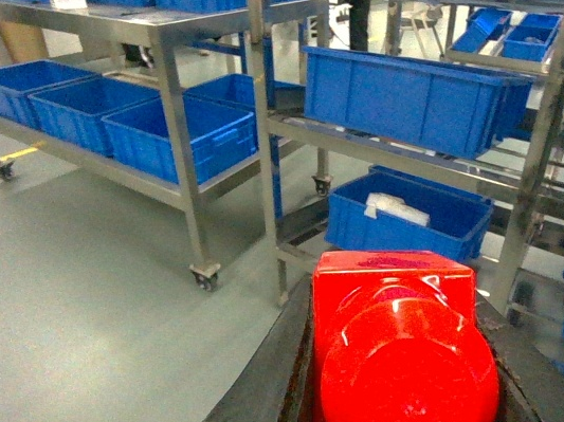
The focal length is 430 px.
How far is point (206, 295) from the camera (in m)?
1.484
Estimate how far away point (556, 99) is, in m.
0.709
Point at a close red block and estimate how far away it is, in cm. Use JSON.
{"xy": [401, 353], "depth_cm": 6.3}
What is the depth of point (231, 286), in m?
1.528
